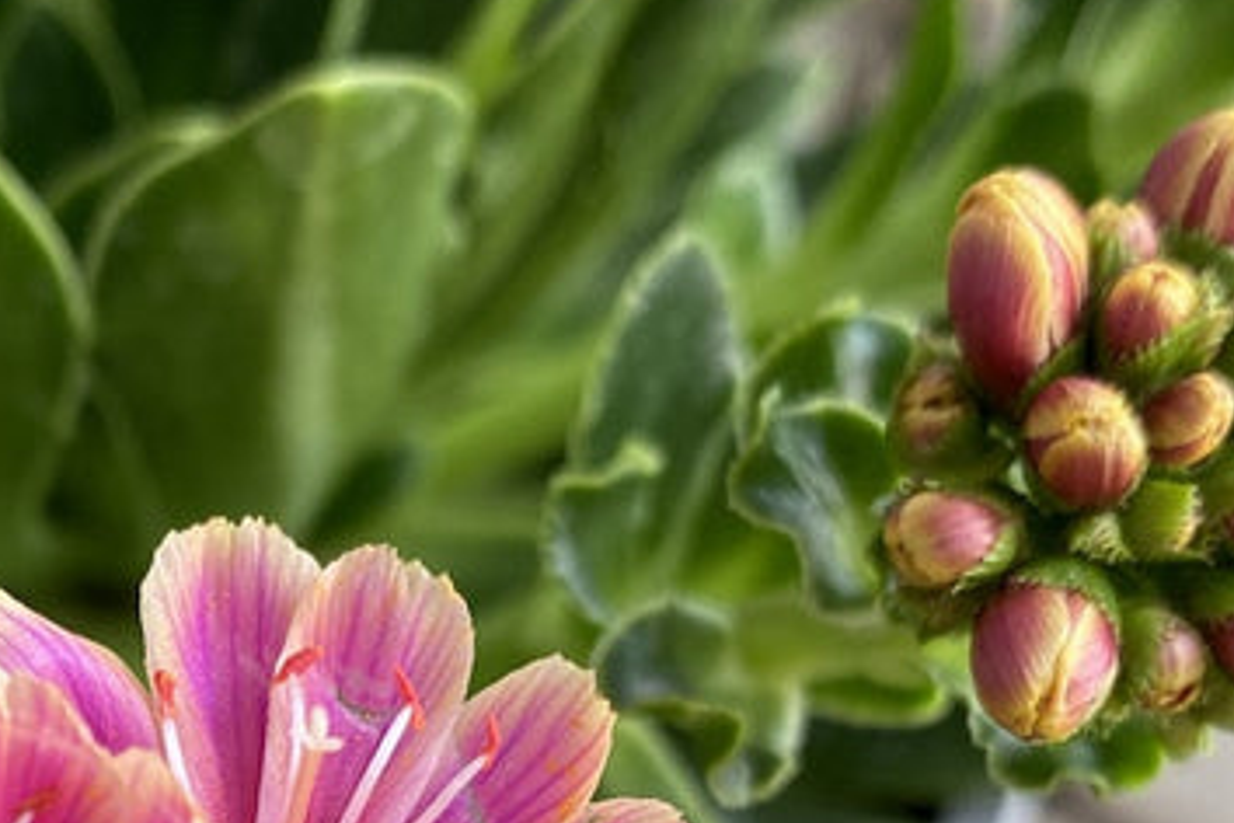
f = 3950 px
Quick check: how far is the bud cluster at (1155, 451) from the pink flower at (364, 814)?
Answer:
The pink flower at (364, 814) lies at a distance from the bud cluster at (1155, 451) of about 0.044 m.
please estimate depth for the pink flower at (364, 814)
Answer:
The distance from the camera to the pink flower at (364, 814) comes out to 0.172 m.
